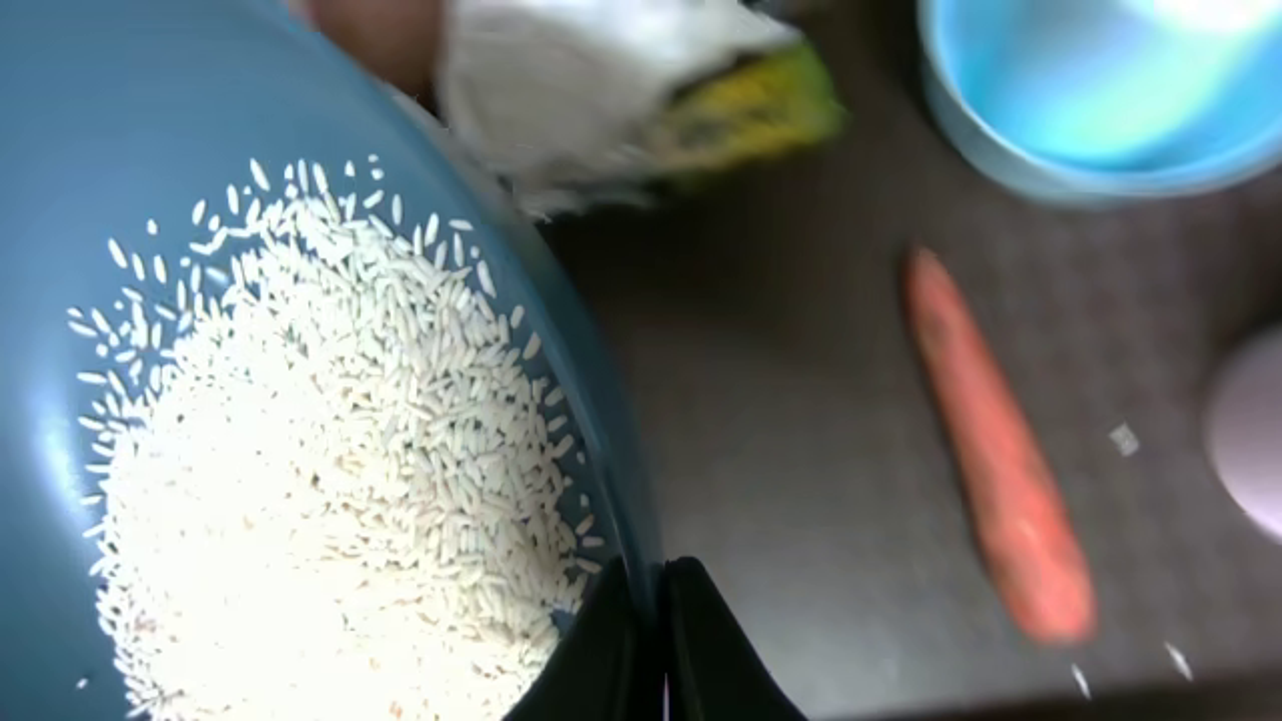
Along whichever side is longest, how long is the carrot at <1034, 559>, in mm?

137mm

